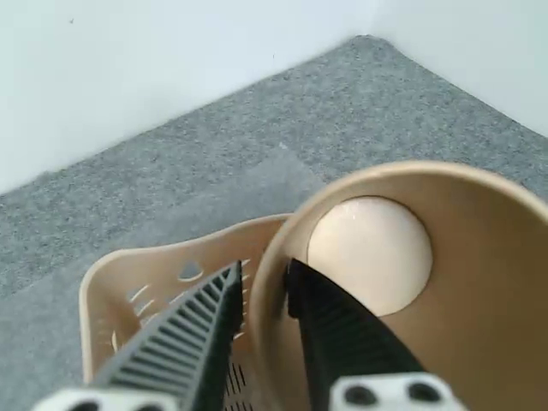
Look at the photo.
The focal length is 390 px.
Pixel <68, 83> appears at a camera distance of 33.9 cm.
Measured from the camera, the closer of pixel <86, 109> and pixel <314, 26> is pixel <86, 109>.
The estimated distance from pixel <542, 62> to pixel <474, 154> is 13.4 cm.
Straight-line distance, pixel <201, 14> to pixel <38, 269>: 27.8 cm.
